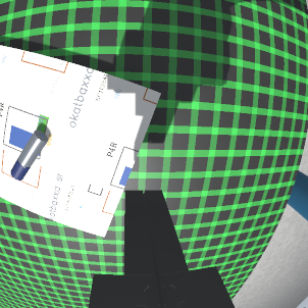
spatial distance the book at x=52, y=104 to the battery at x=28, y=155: 4.7 cm
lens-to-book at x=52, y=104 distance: 13.5 cm
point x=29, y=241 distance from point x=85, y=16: 27.7 cm
